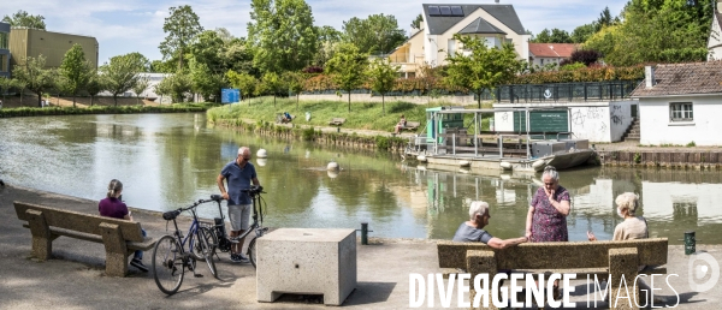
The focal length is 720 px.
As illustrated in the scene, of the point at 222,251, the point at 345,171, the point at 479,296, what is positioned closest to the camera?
the point at 479,296

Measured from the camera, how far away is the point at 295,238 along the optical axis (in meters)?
8.42

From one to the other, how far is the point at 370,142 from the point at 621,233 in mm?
35571

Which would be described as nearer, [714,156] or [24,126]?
[714,156]

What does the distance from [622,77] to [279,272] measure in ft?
120

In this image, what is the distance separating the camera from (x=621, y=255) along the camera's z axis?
736 centimetres

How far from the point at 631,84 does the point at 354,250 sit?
3450cm

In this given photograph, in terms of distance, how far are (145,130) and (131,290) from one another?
2056 inches

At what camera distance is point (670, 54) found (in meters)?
52.1

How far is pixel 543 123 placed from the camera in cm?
3556

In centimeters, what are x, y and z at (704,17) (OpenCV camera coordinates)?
(3012, -1208, 6294)

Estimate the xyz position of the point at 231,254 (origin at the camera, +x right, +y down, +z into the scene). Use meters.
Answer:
(-1.90, 1.46, 10.57)

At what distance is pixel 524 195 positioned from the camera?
76.8 feet

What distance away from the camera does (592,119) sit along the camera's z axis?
36375mm

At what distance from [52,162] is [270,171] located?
10.3 metres

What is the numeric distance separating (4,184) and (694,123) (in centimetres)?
2707

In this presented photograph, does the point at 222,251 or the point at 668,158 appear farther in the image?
the point at 668,158

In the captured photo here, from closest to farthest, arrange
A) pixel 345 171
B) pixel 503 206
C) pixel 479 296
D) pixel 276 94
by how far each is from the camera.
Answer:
pixel 479 296 < pixel 503 206 < pixel 345 171 < pixel 276 94

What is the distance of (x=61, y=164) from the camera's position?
32250mm

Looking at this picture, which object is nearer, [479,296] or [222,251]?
[479,296]

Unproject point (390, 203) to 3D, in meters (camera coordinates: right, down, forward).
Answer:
(0.88, 1.46, 21.48)

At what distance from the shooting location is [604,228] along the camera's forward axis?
1694 cm

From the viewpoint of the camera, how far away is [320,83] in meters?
66.0
